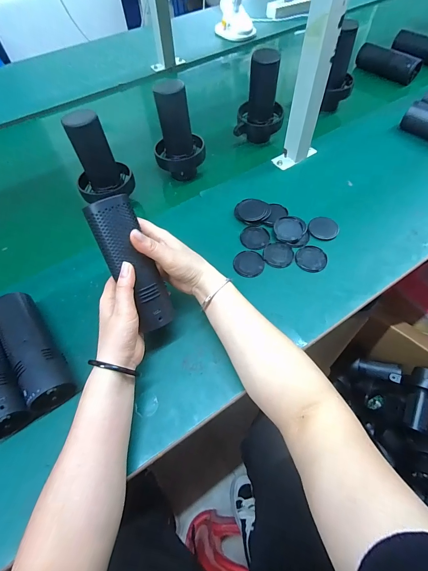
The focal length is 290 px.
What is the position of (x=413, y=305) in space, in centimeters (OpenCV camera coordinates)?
(79.2, 7.9, 116.2)

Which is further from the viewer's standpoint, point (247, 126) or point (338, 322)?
point (247, 126)

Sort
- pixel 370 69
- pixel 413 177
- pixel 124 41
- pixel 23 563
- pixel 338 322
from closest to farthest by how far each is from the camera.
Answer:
pixel 23 563
pixel 338 322
pixel 413 177
pixel 370 69
pixel 124 41

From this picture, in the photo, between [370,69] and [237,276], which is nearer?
[237,276]

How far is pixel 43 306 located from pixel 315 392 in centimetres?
39.5

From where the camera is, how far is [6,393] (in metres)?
0.342

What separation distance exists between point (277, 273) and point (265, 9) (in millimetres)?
1070

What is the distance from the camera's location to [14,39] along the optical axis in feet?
4.334

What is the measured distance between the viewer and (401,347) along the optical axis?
817 millimetres

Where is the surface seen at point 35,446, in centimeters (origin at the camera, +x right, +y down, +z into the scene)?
(-21.7, 19.5, 35.6)

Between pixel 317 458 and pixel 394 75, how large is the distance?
953mm

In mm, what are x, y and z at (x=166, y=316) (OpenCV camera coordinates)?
(-60, 40, 371)

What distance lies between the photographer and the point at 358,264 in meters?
0.484

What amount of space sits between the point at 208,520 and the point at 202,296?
0.806 meters

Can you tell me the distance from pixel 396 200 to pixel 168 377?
524 millimetres

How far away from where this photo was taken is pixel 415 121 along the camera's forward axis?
0.620 m

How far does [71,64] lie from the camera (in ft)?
2.931

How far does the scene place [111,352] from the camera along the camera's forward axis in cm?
32.8

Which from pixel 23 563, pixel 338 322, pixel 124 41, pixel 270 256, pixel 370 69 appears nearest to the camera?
pixel 23 563

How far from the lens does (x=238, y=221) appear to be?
523mm

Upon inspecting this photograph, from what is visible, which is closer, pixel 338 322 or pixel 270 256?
pixel 338 322

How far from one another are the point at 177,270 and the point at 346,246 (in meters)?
0.318

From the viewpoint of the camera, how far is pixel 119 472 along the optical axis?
0.308m
